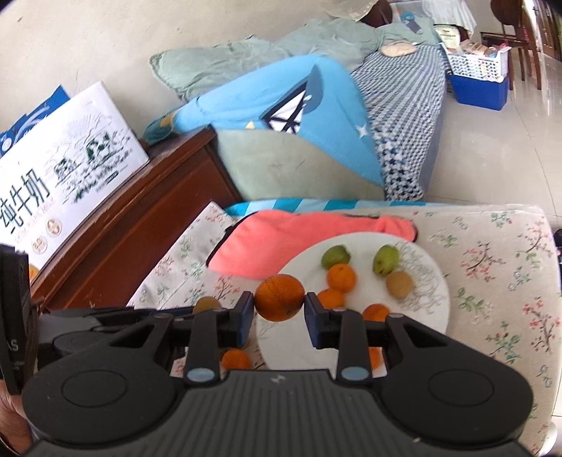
What's the depth of pixel (220, 264) in this frame, in mm? A rough figure will do. Answer in JSON.
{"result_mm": 386}
camera to pixel (163, 165) distance pls
Report lengths in mm. A rough figure will do. Answer in JSON.
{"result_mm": 422}
Compute the depth of pixel (350, 198) in camera coordinates. Report lengths in mm. A rough figure will do. Answer in JSON.
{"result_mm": 429}
Distance of pixel (305, 188) from the lens, in mm? A rough figure will do. Answer in JSON.
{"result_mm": 475}
Distance of pixel (390, 36) from the lens, in mm? A rough figure will do. Answer in JSON.
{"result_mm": 1212}
